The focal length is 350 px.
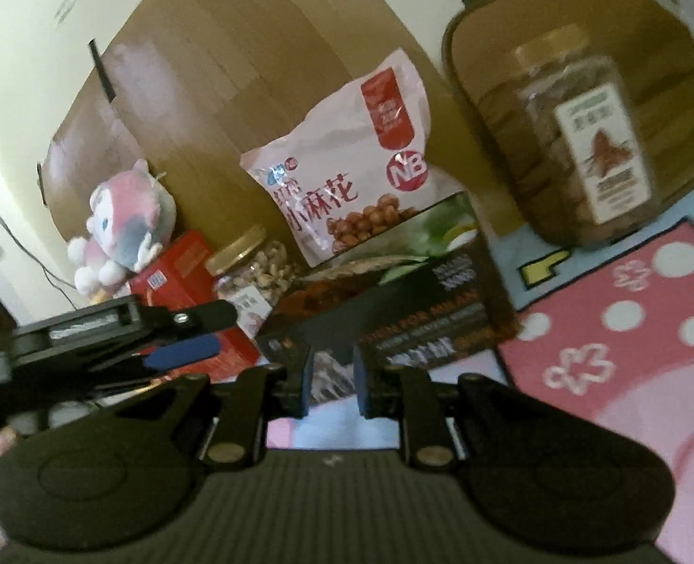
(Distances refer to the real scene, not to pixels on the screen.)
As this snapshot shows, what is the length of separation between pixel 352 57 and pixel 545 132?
0.24m

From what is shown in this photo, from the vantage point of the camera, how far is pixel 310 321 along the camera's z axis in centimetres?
26.0

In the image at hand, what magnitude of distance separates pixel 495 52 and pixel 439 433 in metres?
0.38

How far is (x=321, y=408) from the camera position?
29.5cm

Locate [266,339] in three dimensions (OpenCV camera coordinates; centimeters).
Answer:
(-6.5, 4.7, 28.0)

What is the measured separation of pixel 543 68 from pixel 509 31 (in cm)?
14.3

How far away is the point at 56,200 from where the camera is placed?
0.54m

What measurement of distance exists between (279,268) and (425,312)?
219 mm

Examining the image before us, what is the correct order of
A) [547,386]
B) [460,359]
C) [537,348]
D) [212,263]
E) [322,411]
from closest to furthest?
1. [547,386]
2. [537,348]
3. [460,359]
4. [322,411]
5. [212,263]

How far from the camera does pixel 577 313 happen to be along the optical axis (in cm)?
20.6

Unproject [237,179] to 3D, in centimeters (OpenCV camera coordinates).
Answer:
(-14.7, -13.8, 44.8)

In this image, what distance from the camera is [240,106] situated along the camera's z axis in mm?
391

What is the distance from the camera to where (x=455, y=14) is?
292 mm

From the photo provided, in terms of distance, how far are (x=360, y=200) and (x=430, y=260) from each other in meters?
0.15

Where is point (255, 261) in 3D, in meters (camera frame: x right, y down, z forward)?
(-0.104, -0.023, 0.390)

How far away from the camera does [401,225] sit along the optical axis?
0.34 metres

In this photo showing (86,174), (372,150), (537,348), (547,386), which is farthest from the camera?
(86,174)

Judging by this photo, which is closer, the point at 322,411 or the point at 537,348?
the point at 537,348

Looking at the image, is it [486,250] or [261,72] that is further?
[261,72]

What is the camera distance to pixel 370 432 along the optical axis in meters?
0.24

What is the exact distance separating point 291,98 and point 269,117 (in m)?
0.04

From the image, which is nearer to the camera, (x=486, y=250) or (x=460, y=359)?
(x=486, y=250)

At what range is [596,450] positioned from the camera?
50 millimetres
